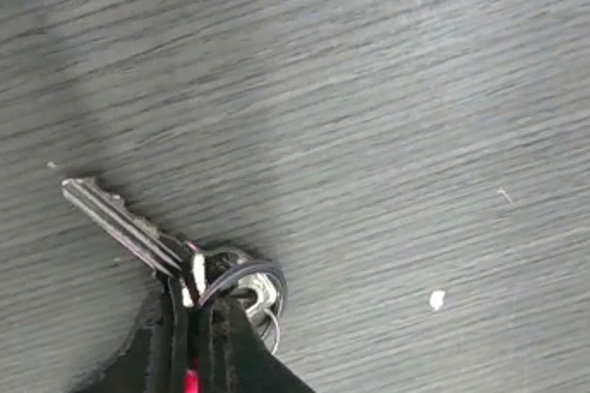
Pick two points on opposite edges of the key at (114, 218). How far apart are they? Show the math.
Actual size ≈ 3.1 cm
Opposite edges: (62, 182), (185, 267)
Size in pixels = sqrt((185 - 62)^2 + (267 - 182)^2) = 150 px
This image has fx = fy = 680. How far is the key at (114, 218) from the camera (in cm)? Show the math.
Distance from the camera = focal length * actual size / size in pixels = 680 * 3.1 / 150 = 14.1 cm
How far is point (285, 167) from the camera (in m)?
0.141
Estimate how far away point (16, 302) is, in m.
0.149
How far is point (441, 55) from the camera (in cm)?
13.3
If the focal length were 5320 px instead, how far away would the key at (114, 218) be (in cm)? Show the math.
Distance from the camera = focal length * actual size / size in pixels = 5320 * 3.1 / 150 = 109.9 cm
